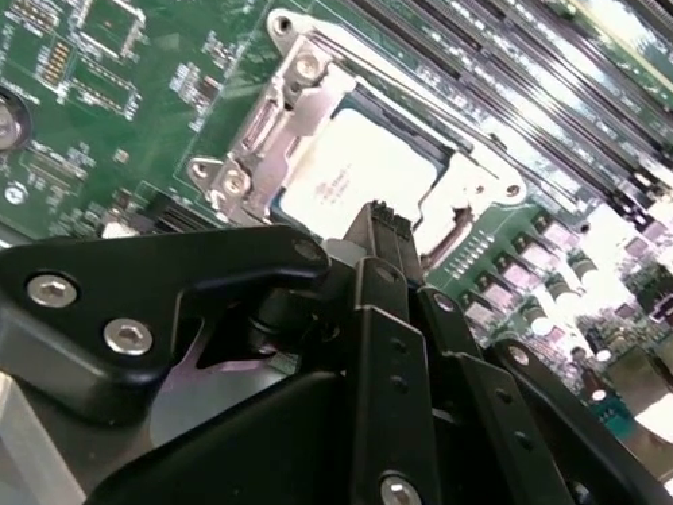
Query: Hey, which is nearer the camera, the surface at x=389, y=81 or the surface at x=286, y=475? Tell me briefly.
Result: Closer: the surface at x=286, y=475
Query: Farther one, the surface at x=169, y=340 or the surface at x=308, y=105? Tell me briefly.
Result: The more distant is the surface at x=308, y=105.
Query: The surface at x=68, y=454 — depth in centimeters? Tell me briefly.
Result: It's 6.5 cm away.
